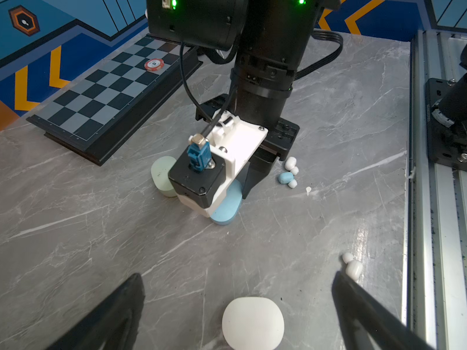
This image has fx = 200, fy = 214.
Cropping away the half of the image with the red-and-white chip at (154,64), which half would be kept, left or right?
A: left
B: right
Answer:
B
Moving sideways, through which edge could the green case at (162,178) leave the frame only after the longer trip: left or right?
A: right
B: left
Answer:
A
If one arm comes in from the left edge of the photo and another from the right, which arm is farther from the green case at (162,178), right or left?
A: left
B: right
Answer:
B
